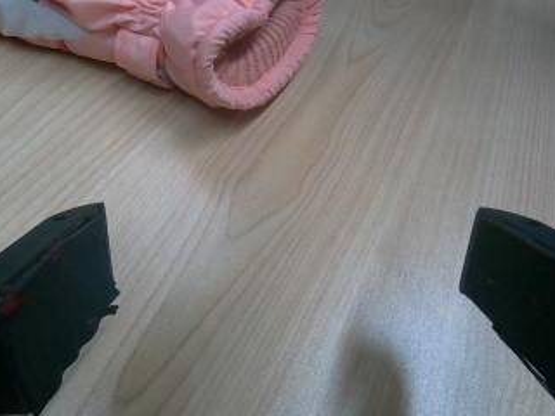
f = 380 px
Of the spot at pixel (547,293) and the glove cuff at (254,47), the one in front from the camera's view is the spot at pixel (547,293).
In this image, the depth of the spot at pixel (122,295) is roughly 11.2 cm.
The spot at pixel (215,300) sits 11.5 cm from the camera.
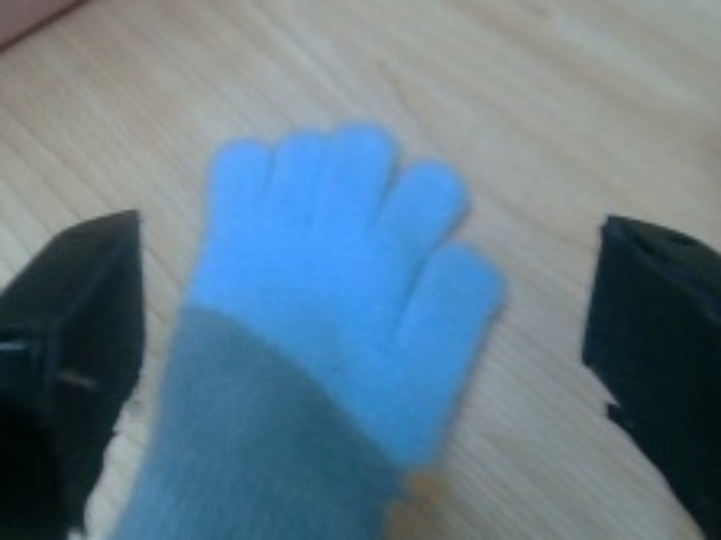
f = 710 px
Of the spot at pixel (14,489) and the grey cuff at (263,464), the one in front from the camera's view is the spot at pixel (14,489).
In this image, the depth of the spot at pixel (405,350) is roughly 17.7 cm.
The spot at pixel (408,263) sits 18.9 cm from the camera.
